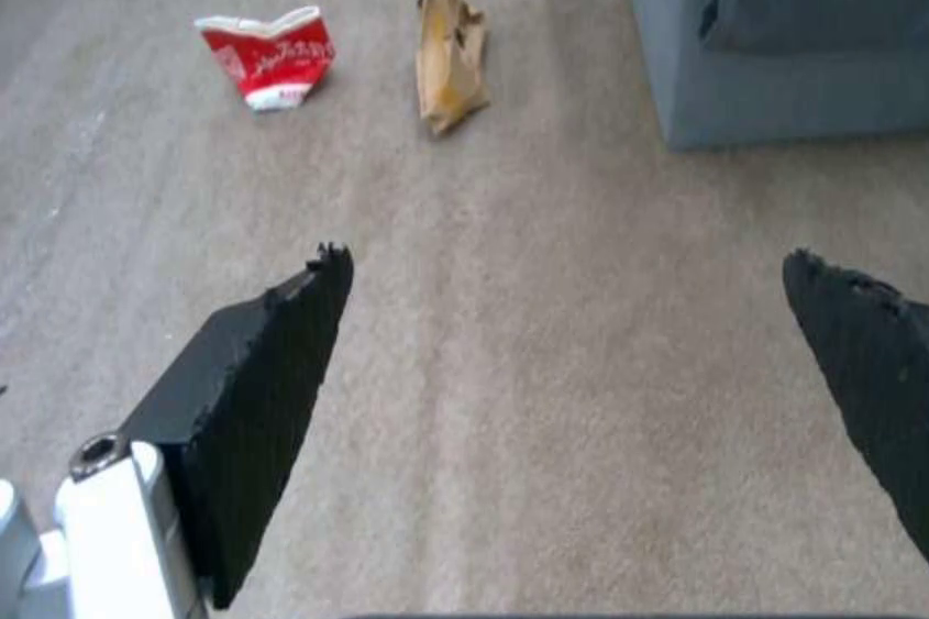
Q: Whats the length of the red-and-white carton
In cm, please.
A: The span of the red-and-white carton along its longest direction is 15.1 cm.
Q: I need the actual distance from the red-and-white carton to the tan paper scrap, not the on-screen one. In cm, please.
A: As the crow flies, the red-and-white carton to the tan paper scrap is 24.2 cm.
